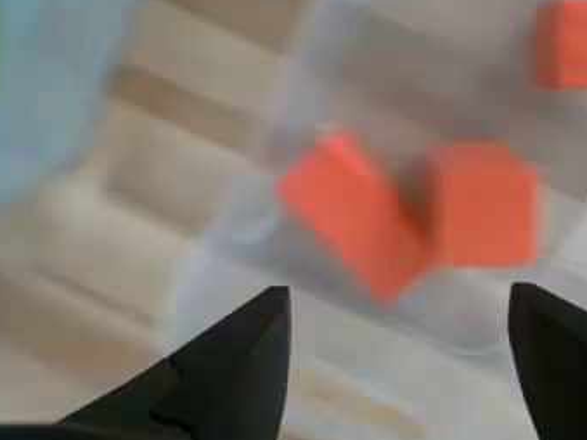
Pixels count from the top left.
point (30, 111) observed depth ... 0.255 m
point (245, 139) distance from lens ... 0.239 m
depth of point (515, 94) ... 0.215 m
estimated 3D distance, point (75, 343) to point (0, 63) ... 0.130 m
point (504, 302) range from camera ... 0.243 m
